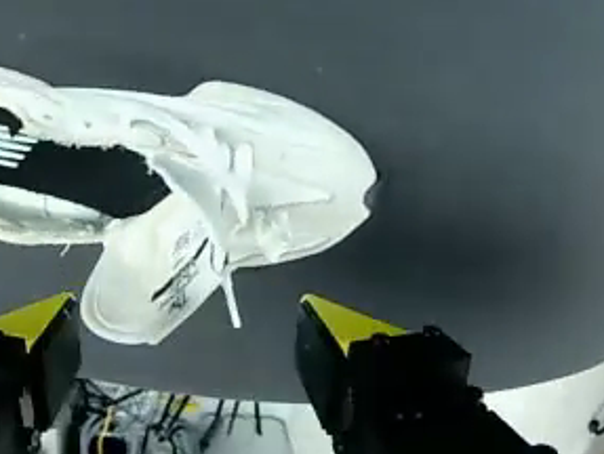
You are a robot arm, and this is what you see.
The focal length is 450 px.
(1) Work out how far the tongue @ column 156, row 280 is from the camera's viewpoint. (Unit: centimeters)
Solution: 23.0
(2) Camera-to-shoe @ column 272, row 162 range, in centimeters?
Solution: 22.1
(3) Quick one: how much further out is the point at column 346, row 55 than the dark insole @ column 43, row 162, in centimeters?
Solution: 5.9
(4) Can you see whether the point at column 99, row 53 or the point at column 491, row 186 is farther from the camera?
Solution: point at column 491, row 186
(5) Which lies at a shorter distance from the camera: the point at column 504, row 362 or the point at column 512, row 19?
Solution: point at column 512, row 19
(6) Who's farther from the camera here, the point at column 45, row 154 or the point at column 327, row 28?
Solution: point at column 327, row 28
